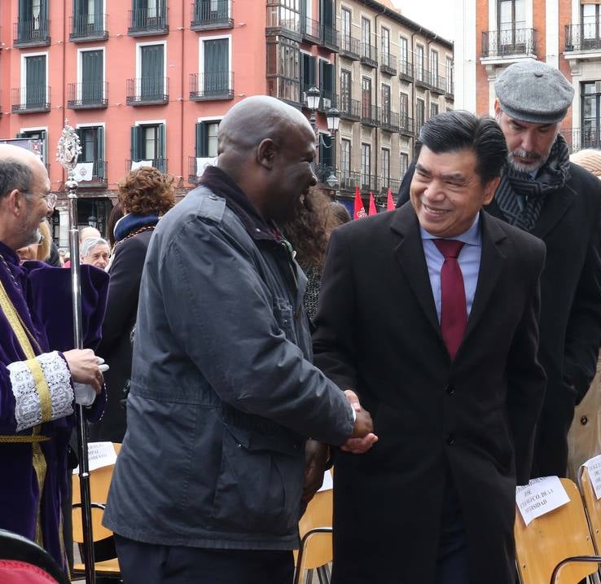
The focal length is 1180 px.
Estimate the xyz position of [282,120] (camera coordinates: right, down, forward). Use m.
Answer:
(-0.04, -0.39, 2.68)

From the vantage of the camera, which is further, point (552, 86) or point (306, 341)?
point (552, 86)

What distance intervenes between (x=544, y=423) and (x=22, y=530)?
1.61 meters

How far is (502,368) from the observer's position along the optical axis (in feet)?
10.3

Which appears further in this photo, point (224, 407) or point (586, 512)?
point (586, 512)

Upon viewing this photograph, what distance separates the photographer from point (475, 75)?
1414 inches

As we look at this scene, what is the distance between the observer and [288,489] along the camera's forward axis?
2598mm

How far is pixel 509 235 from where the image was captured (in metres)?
3.19

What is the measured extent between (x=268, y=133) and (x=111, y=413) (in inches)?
105

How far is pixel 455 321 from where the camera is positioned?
3.05 m

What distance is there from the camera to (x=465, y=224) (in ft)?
10.2

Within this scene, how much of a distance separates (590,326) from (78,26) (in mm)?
42196

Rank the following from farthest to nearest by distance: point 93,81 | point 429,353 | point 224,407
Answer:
point 93,81, point 429,353, point 224,407

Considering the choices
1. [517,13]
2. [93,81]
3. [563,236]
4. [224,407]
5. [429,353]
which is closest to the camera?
[224,407]

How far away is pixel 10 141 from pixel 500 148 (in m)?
1.62

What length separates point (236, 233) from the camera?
8.44ft

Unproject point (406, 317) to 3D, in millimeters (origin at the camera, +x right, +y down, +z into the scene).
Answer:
(273, 65, 3028)

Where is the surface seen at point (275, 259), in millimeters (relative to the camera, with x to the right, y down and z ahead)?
(-57, -75, 2726)

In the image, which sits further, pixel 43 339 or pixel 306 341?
pixel 43 339

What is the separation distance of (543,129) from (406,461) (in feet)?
3.97

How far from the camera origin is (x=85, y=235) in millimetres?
10232

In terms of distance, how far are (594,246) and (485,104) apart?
106ft

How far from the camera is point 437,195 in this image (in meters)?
3.04
